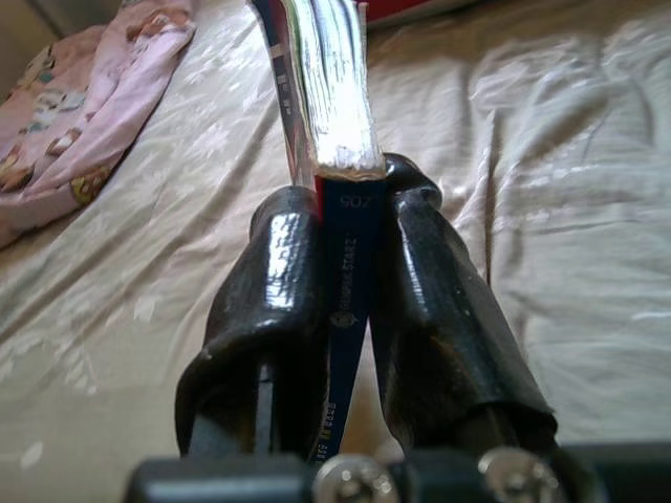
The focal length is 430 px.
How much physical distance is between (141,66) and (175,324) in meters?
0.669

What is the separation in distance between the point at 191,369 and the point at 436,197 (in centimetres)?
5.3

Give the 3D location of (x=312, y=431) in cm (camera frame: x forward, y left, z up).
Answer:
(7.9, 0.3, -3.4)

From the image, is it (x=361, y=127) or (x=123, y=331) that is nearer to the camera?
(x=361, y=127)

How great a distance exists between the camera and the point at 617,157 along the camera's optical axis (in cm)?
33.9

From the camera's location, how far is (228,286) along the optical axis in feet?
0.227

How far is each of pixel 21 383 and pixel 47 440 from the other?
0.097m

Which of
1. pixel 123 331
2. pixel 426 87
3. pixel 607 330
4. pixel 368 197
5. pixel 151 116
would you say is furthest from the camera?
pixel 151 116

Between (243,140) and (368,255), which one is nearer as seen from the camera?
(368,255)

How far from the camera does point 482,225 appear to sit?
0.339m

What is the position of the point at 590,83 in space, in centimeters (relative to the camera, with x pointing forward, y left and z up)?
(40.5, -25.6, 16.4)

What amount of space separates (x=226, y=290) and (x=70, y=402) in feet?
1.333

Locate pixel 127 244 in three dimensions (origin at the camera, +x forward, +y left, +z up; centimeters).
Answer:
(52.2, 25.2, 0.7)

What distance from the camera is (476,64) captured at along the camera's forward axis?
1.634 ft

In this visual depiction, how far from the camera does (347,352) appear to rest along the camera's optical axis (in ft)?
0.317

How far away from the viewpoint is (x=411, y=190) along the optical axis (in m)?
0.077

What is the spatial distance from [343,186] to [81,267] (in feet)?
1.822

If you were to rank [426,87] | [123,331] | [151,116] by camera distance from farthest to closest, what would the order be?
[151,116]
[426,87]
[123,331]

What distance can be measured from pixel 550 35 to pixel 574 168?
234 mm

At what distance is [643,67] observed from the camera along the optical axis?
1.300 feet

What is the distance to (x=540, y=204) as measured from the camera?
33.3cm

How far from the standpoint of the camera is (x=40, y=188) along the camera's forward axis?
610 mm

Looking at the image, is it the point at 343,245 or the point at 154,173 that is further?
the point at 154,173
